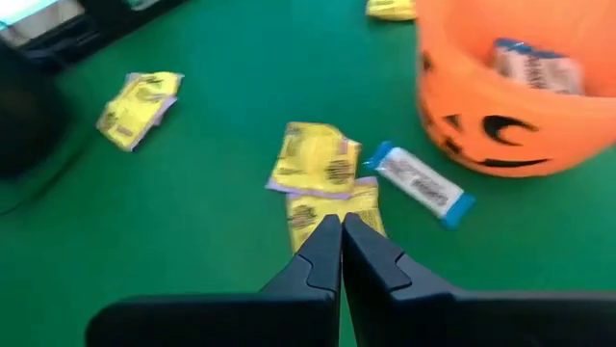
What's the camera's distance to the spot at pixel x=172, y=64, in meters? 0.410
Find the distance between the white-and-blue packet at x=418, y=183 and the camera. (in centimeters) 27.5
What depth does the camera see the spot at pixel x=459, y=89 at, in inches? 7.4
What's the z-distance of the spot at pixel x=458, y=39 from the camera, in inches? 11.2
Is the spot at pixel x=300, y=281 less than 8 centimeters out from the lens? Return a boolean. True
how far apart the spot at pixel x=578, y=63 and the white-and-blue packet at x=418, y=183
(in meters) 0.174
